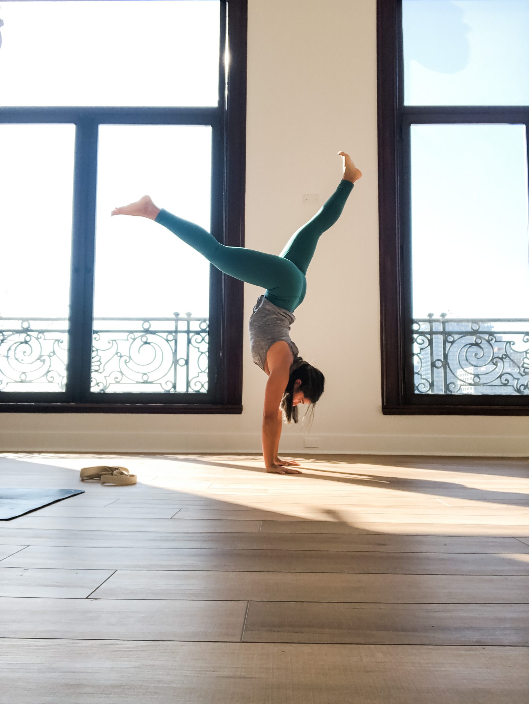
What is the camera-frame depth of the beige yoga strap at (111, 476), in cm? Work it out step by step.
Edges: (79, 474), (136, 477)
Actual size across the view ≈ 24.2 cm
Size in the image = sqrt((136 - 79)^2 + (477 - 474)^2) = 57 px
Focal length ≈ 510 px
Distance from the camera = focal length * actual size / size in the image = 510 * 24.2 / 57 = 216.5 cm
